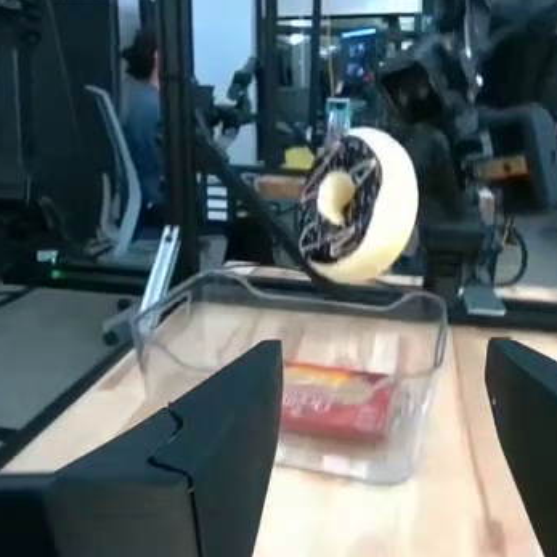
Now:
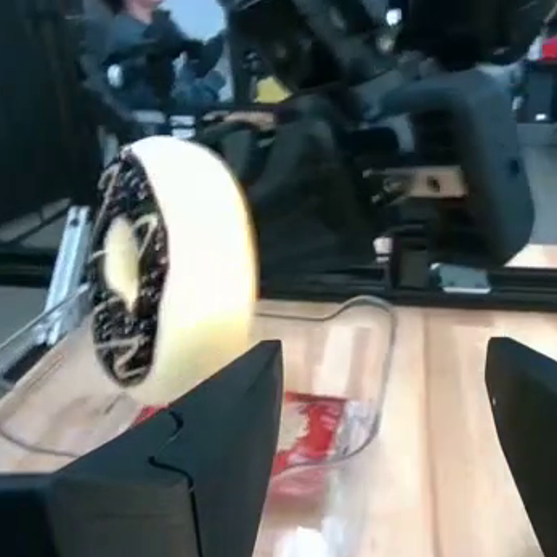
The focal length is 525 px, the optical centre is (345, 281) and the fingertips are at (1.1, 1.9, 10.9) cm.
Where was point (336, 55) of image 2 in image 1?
[443, 100]
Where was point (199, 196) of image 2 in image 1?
[391, 157]
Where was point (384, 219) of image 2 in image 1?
[468, 195]
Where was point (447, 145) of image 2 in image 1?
[516, 147]
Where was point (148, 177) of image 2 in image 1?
[367, 144]
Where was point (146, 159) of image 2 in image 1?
[364, 136]
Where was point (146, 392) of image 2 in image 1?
[345, 268]
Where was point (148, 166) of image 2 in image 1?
[366, 139]
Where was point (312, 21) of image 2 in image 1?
[432, 79]
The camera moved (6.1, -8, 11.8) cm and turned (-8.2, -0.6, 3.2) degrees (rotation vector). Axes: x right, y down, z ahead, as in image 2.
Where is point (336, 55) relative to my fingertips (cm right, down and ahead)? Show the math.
In image 1: (443, 100)
Lens distortion: small
Without the rotation = (443, 100) rotated by (8.2, 0.6, -3.2) degrees = (442, 5)
Disparity in x = 442 − 336 = 106 px
Pixels from centre = 442 − 345 = 97 px
Depth = (focal length × move right − pixels from centre × move ahead) / disparity = (525 × 6.1 − 97 × 11.8) / 106 = (3202.5 − 1144.6) / 106 = 2057.9 / 106 = 19.4 cm
Right of the camera = (x − centre x) × depth / focal length = (336 − 345) × 19.4 / 525 = -0.3 cm
Down from the camera = (y − centre y) × depth / focal length = (55 − 281) × 19.4 / 525 = -8.4 cm
Offset = (right, down, depth) − fingertips = (-0.3, -8.4, 19.4) − (1.1, 1.9, 10.9) = (-1.4, -10.3, 8.5) cm
Is that point where the fingertips would close? no
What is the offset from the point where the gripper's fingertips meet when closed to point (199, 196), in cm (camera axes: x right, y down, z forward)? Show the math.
In image 1: (391, 157)
Lens distortion: small
Without the rotation = (391, 157) rotated by (8.2, 0.6, -3.2) degrees = (389, 71)
Disparity in x = 389 − 199 = 190 px
Pixels from centre = 389 − 345 = 44 px
Depth = (focal length × move right − pixels from centre × move ahead) / disparity = (525 × 6.1 − 44 × 11.8) / 190 = (3202.5 − 519.2) / 190 = 2683.3 / 190 = 14.1 cm
Right of the camera = (x − centre x) × depth / focal length = (199 − 345) × 14.1 / 525 = -3.9 cm
Down from the camera = (y − centre y) × depth / focal length = (196 − 281) × 14.1 / 525 = -2.3 cm
Offset = (right, down, depth) − fingertips = (-3.9, -2.3, 14.1) − (1.1, 1.9, 10.9) = (-5.0, -4.2, 3.2) cm
Is that point where the fingertips would close? no
